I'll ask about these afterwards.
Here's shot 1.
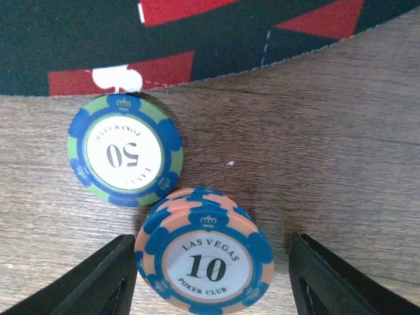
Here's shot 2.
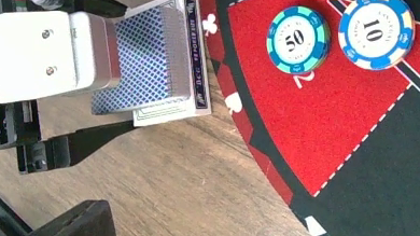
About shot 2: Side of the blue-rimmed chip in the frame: right.
